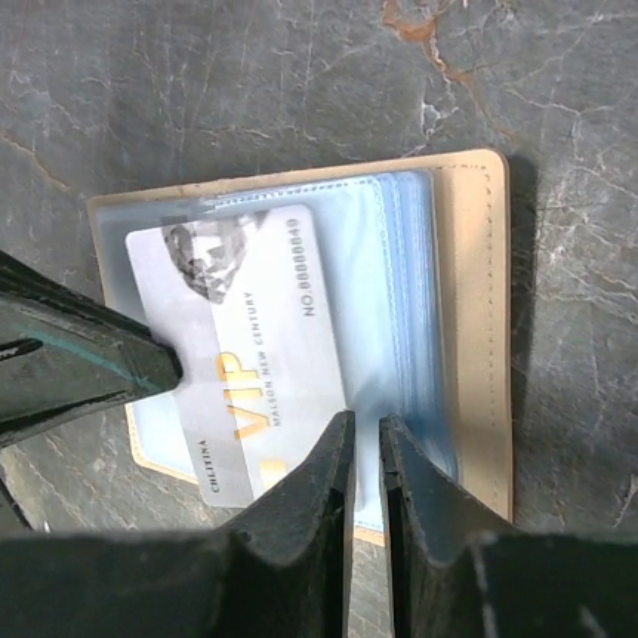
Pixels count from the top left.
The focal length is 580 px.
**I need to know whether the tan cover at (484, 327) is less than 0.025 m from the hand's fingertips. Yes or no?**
No.

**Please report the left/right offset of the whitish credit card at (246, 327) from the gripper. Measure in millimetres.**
34 mm left.

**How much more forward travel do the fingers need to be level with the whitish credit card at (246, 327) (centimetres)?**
Roughly 3 cm.

